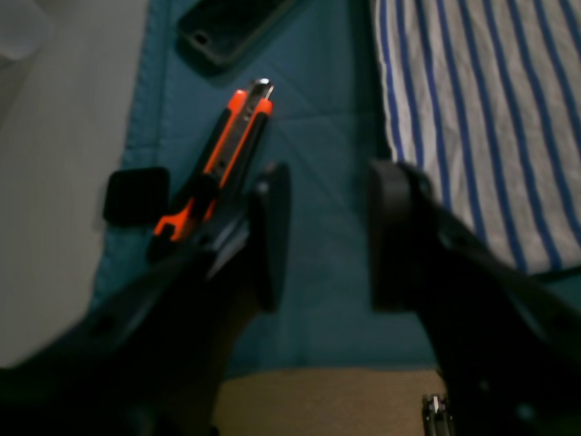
viewer distance to pixel (173,180): 11.5 inches
pixel (538,257) depth: 7.4 inches
nearer of pixel (578,247) and pixel (8,135): pixel (578,247)
nearer of pixel (92,42) and pixel (437,31): pixel (437,31)
pixel (239,27) distance from lens: 12.2 inches
